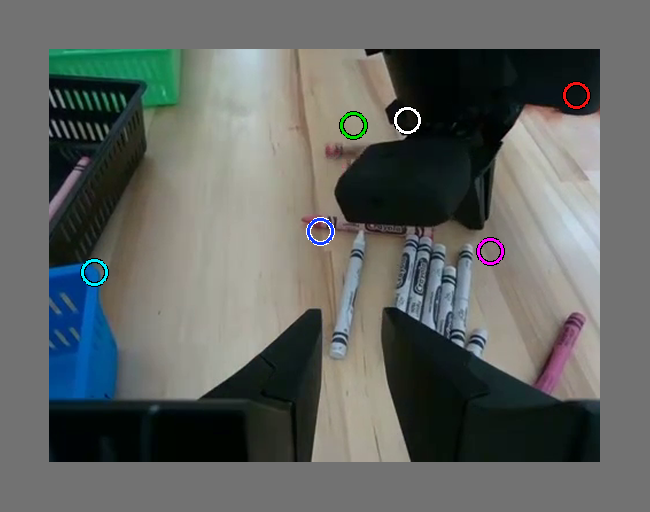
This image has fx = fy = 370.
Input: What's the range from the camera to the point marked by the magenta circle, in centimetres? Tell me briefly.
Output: Looks like 26.0cm.
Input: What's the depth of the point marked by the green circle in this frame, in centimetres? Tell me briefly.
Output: Roughly 33.9cm from the viewpoint.
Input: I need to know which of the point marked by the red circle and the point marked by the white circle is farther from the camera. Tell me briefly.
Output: The point marked by the white circle, I'd say.
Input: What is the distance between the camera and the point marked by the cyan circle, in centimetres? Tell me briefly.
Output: 16.5cm.
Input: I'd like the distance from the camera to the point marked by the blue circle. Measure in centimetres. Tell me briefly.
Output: It's 26.2cm away.
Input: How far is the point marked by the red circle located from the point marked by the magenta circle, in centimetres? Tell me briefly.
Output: ~11.3cm
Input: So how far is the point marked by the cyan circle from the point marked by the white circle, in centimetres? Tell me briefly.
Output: The distance is about 18.2cm.
